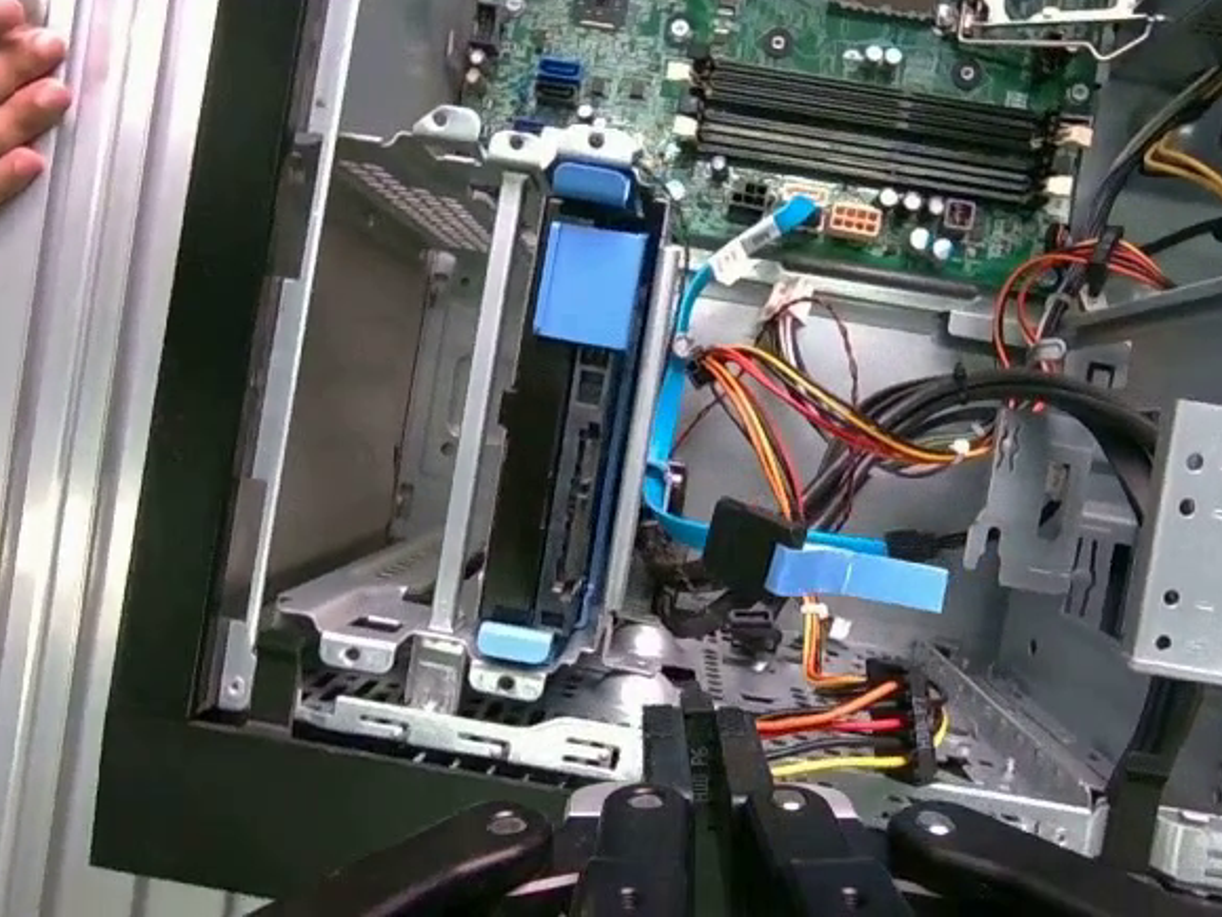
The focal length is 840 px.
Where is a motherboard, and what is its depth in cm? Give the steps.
Pixel: (778, 53)
Edges: (472, 43), (1090, 109)
Span in the image = √((1090 - 472)² + (109 - 43)²) = 622 px
Physical span ≈ 24.3 cm
Distance from the camera = focal length · physical span / span in the image = 840 · 24.3 / 622 = 32.8 cm
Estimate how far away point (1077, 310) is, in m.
0.306
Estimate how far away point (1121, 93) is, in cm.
33.4
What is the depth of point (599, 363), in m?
0.194
